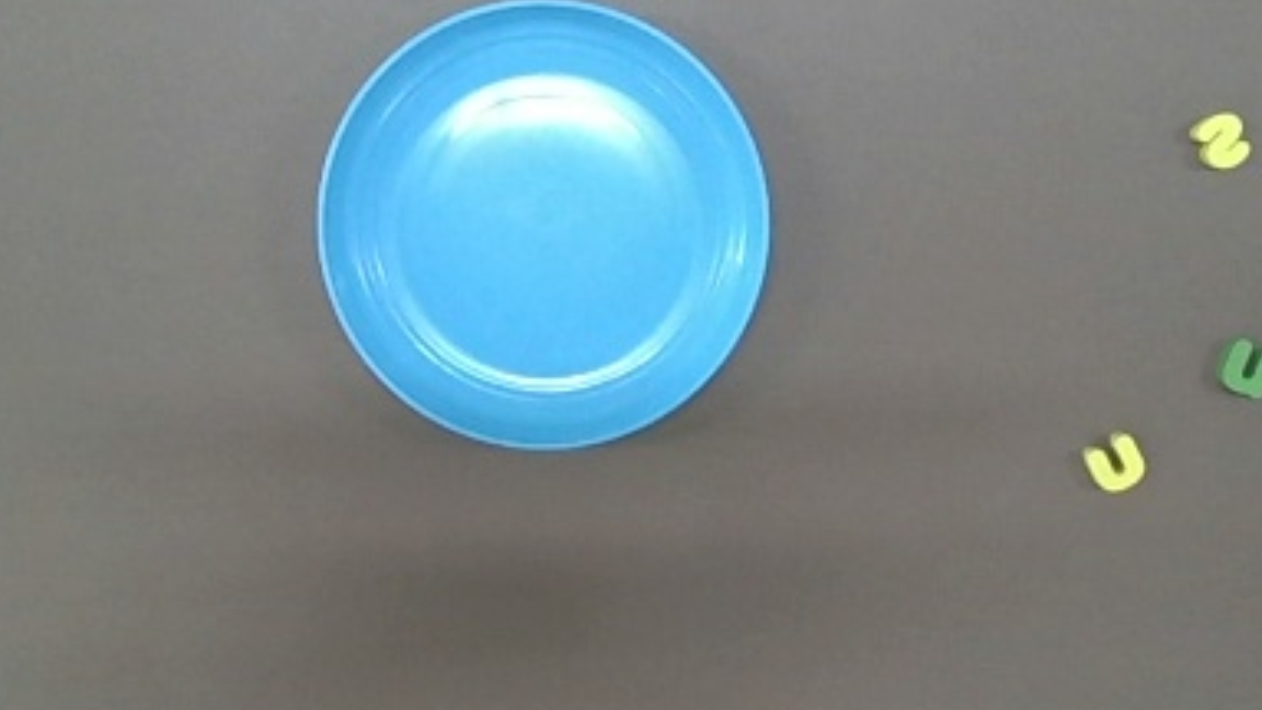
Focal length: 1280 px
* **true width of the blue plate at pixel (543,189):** 7.7 in
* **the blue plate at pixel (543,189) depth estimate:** 22.6 in
